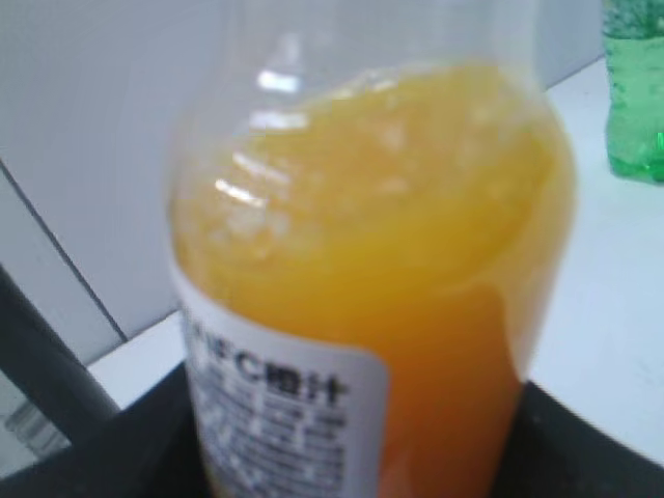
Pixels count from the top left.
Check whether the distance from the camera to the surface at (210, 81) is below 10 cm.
no

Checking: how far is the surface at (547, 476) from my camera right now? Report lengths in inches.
The camera is 2.7 in from the surface at (547, 476).

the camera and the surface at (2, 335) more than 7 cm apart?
yes

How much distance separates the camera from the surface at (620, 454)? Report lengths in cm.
Maybe 7.2 cm.

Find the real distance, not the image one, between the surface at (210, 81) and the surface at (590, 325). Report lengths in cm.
The distance is about 27.1 cm.

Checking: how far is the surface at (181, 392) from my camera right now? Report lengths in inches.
It's 3.5 in away.

